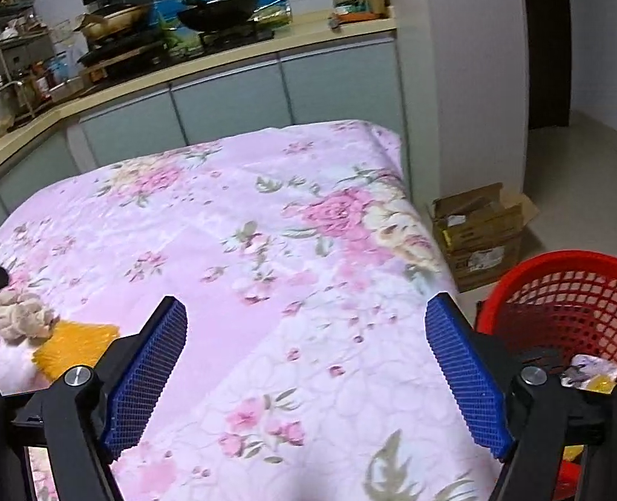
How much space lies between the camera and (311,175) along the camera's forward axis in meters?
0.43

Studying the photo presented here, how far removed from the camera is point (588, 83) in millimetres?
1585

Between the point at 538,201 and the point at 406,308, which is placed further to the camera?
the point at 538,201

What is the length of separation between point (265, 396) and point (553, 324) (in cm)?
26.4

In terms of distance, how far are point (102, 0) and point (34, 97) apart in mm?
540

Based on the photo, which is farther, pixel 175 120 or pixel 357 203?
pixel 175 120

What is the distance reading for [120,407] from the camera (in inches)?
2.81

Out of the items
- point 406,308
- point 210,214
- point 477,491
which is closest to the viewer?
point 477,491

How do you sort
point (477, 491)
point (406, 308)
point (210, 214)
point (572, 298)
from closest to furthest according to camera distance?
1. point (477, 491)
2. point (406, 308)
3. point (572, 298)
4. point (210, 214)

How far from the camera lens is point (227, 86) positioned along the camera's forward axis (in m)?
1.06

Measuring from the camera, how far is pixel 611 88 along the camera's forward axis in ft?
4.61

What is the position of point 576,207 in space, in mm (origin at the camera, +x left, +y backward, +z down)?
(-1120, -1254, -142)

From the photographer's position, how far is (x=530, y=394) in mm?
67

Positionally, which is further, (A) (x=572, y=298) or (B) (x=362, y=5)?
(B) (x=362, y=5)

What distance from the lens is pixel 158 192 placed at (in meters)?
0.47

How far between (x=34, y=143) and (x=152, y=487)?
1.14m

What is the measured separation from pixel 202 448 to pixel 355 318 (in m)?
0.13

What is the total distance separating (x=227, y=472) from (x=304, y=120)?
3.672 ft

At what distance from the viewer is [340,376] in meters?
0.21

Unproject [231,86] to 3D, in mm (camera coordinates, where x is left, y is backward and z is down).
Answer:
(242, -1060, -503)

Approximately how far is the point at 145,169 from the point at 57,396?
53.5 cm

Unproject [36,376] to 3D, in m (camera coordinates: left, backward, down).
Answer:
(0.233, -0.247, 0.117)

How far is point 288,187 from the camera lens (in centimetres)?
40.9
